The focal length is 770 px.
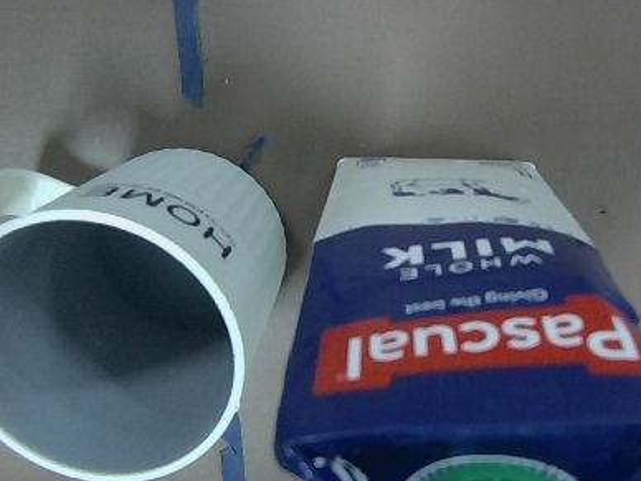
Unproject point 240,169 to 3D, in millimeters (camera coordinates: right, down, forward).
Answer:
(-30, -27, 293)

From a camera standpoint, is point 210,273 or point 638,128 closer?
point 210,273

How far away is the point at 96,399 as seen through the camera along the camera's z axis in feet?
0.847

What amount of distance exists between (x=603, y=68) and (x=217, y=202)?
0.145 meters

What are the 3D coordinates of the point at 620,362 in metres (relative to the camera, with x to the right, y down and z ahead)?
(0.049, 0.020, 0.122)

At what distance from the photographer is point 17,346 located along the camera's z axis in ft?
0.804

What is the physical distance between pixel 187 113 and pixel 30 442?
0.414 feet

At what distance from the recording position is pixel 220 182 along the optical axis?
10.49 inches

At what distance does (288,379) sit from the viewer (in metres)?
0.138

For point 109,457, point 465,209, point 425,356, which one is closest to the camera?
point 425,356

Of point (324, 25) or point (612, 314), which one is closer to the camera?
point (612, 314)

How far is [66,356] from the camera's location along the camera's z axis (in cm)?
26.5

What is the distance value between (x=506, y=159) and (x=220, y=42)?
0.368 feet

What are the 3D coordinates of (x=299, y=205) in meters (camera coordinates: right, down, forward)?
(-0.008, -0.013, 0.298)

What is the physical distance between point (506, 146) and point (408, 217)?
0.105 m

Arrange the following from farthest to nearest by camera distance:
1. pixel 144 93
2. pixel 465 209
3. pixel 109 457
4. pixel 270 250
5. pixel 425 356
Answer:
pixel 144 93 → pixel 270 250 → pixel 109 457 → pixel 465 209 → pixel 425 356

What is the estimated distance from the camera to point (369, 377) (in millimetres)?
128

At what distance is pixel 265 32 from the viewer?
27.9 centimetres

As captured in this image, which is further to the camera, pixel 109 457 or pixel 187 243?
pixel 109 457

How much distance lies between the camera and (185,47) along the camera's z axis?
0.929 ft

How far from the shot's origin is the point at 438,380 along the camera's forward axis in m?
0.124

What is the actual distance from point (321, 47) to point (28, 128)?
11.3 centimetres
